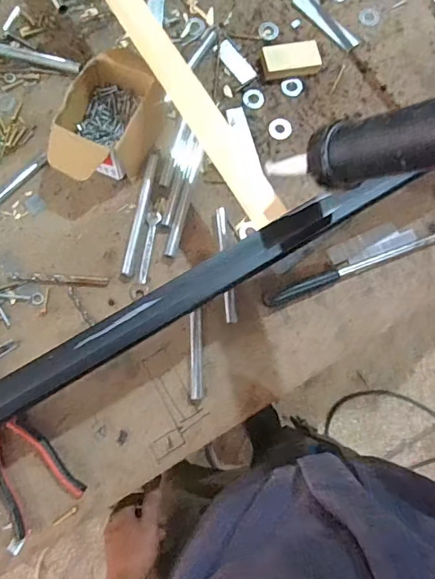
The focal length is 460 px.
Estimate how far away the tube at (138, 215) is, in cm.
60.8
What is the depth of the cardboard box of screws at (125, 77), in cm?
60.8
